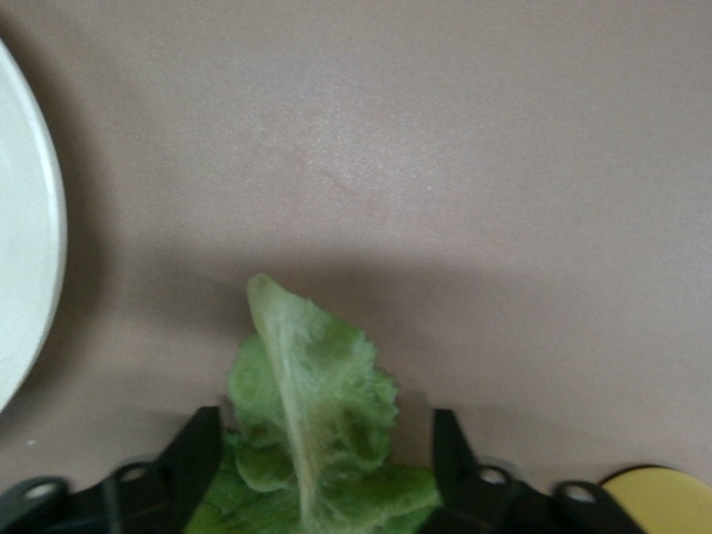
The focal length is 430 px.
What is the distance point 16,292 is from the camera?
0.148 metres

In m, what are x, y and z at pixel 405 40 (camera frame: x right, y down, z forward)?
(0.017, -0.083, 0.155)

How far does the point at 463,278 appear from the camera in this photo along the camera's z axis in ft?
0.540

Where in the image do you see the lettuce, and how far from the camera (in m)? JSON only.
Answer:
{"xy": [312, 412], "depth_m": 0.146}

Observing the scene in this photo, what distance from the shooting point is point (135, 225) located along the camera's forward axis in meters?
0.158

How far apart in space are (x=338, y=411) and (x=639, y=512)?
0.384ft

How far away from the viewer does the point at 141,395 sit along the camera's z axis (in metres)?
0.165

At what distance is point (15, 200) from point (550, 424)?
0.705ft

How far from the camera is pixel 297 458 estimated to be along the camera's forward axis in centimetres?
14.9

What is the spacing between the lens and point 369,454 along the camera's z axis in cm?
15.3

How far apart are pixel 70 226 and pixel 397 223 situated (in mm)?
121

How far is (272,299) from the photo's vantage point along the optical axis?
14.0 centimetres

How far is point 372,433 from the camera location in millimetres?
153

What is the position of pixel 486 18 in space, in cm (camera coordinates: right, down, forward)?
(4.6, -9.1, 15.5)

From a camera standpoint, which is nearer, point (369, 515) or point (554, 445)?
point (369, 515)

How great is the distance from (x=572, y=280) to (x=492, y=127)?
0.218ft
